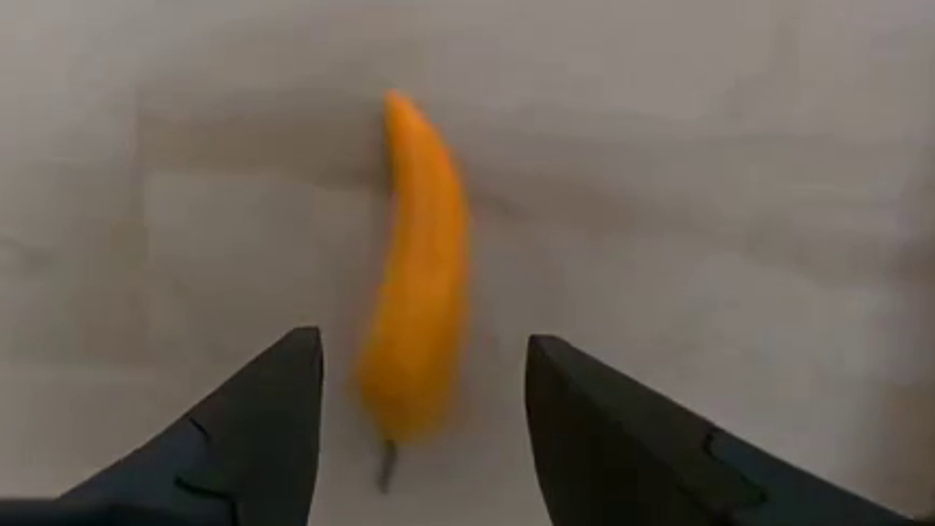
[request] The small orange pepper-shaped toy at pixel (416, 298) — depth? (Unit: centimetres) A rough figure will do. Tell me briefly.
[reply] Around 11 cm.
